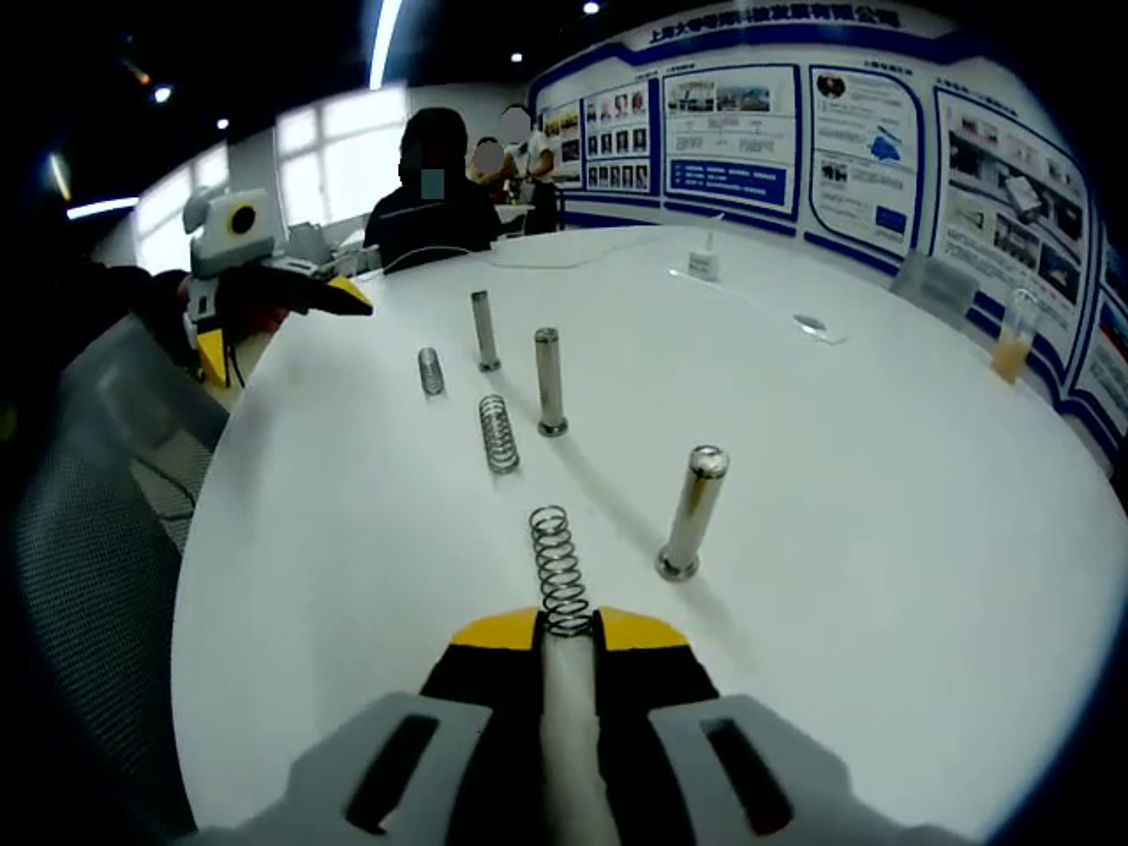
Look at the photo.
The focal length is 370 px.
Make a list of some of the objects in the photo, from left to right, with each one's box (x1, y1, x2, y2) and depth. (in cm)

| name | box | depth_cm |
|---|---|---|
| silver metal pin | [471, 291, 501, 372] | 26.0 |
| silver metal pin | [534, 328, 568, 437] | 19.9 |
| silver metal pin | [656, 446, 730, 582] | 12.7 |
| small white plastic object | [687, 227, 719, 282] | 43.2 |

